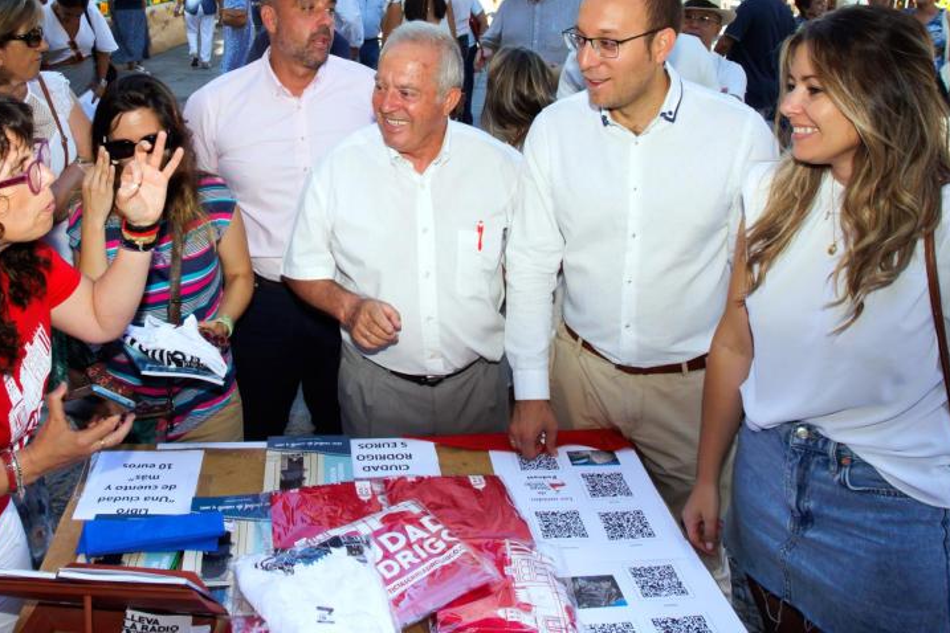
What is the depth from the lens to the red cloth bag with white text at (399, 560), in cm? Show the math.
Edge pixels: (292, 548), (498, 578)
True size across the view ≈ 37.3 cm
Size in the image = sqrt((498 - 292)^2 + (578 - 548)^2) = 208 px
Focal length ≈ 930 px
Distance from the camera = focal length * true size / size in the image = 930 * 37.3 / 208 = 166.8 cm
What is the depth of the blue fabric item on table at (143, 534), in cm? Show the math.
Edge pixels: (80, 536), (226, 531)
True size across the view ≈ 29.1 cm
Size in the image = sqrt((226 - 80)^2 + (536 - 531)^2) = 146 px
Distance from the camera = focal length * true size / size in the image = 930 * 29.1 / 146 = 185.4 cm
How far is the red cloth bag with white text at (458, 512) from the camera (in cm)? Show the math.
Edge pixels: (387, 503), (518, 511)
True size across the view ≈ 27.5 cm
Size in the image = sqrt((518 - 387)^2 + (511 - 503)^2) = 131 px
Distance from the camera = focal length * true size / size in the image = 930 * 27.5 / 131 = 195.2 cm
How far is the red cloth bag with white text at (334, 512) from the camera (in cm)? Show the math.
Edge pixels: (270, 523), (386, 500)
True size across the view ≈ 24.4 cm
Size in the image = sqrt((386 - 270)^2 + (523 - 500)^2) = 118 px
Distance from the camera = focal length * true size / size in the image = 930 * 24.4 / 118 = 192.3 cm
